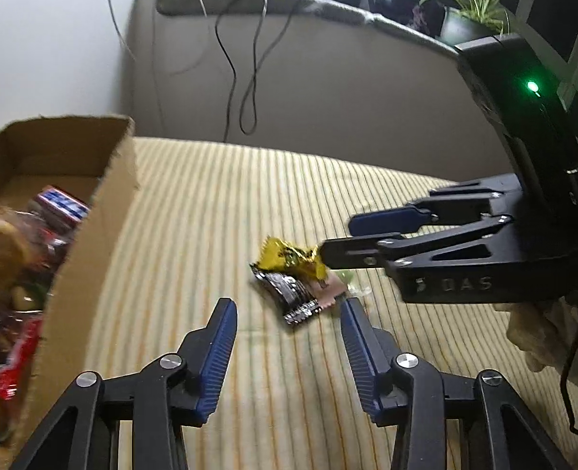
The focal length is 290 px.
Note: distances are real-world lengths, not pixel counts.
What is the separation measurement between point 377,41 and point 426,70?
13.7 centimetres

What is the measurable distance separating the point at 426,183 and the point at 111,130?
14.42 inches

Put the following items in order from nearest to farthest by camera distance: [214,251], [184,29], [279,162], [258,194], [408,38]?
1. [214,251]
2. [258,194]
3. [279,162]
4. [184,29]
5. [408,38]

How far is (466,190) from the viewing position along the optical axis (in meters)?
0.17

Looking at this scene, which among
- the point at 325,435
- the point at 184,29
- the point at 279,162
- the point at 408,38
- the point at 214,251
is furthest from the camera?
the point at 408,38

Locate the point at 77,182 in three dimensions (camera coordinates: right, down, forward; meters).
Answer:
(-0.194, -0.048, 0.216)

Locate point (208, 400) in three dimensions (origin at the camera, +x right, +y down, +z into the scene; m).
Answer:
(-0.023, 0.047, 0.072)

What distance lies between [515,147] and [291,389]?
0.16m

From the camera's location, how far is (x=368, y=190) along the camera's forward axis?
0.31 meters

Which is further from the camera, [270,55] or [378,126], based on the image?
[378,126]

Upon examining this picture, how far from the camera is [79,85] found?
310 mm

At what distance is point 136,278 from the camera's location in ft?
0.58

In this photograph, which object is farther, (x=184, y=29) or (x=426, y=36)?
(x=426, y=36)

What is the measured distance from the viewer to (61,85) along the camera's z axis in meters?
0.26

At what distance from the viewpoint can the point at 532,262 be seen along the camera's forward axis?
0.07m

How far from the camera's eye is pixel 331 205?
10.82 inches

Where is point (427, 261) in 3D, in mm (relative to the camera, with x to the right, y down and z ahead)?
(54, 11, 106)

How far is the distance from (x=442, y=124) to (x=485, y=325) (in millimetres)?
591

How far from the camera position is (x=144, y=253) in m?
0.19

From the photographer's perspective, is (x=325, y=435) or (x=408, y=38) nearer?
(x=325, y=435)

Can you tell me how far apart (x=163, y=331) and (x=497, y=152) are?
0.94 m

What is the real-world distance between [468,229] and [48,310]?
0.595ft

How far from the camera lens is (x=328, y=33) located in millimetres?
472
